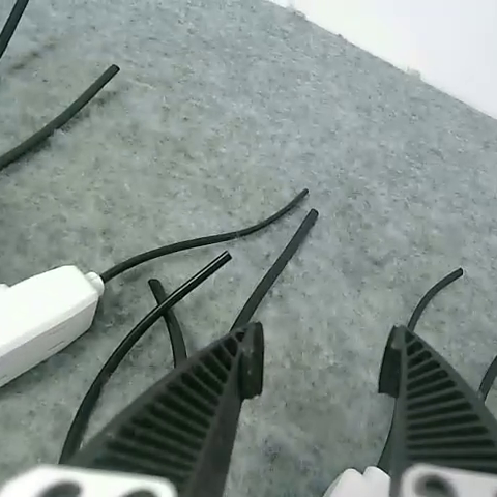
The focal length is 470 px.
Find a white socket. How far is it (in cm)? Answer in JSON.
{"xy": [25, 321], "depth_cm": 15.9}
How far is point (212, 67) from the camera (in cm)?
33.4
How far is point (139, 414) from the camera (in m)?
0.088
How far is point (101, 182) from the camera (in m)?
0.241
